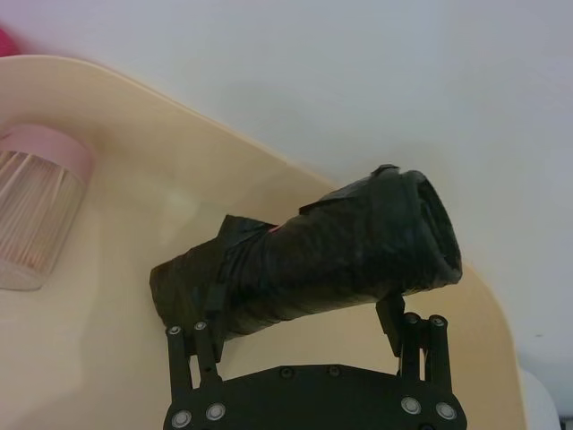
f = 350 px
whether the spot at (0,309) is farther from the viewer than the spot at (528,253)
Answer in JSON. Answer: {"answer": false}
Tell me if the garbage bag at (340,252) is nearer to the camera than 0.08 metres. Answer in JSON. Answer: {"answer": false}
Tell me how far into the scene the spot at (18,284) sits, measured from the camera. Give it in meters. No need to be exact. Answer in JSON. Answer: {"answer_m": 0.18}
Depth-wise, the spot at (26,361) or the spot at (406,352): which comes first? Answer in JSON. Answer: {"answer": "spot at (406,352)"}
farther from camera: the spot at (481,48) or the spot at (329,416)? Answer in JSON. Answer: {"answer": "spot at (481,48)"}
